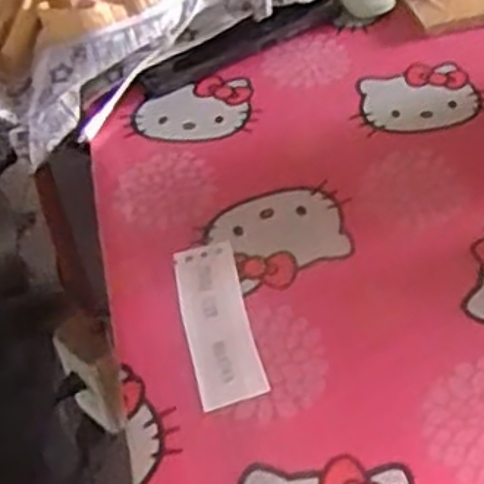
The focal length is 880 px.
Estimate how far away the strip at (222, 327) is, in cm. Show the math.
Edges: (195, 248), (238, 403)
Real size ≈ 8.3 cm
Apparent size = √((238 - 195)² + (403 - 248)²) = 161 px
Distance = focal length · real size / apparent size = 880 · 8.3 / 161 = 45.4 cm
